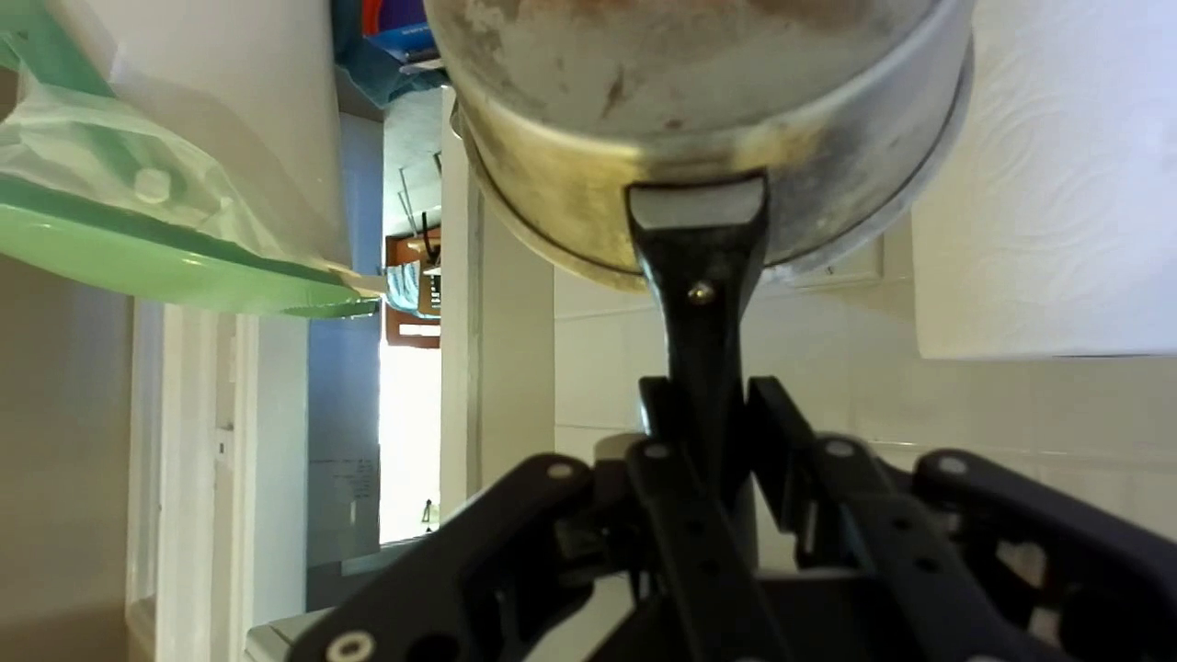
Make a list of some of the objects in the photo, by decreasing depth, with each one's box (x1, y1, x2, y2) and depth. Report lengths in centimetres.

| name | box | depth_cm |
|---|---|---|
| clear plastic bag | [0, 83, 349, 271] | 31.5 |
| white paper towel roll | [913, 0, 1177, 359] | 25.9 |

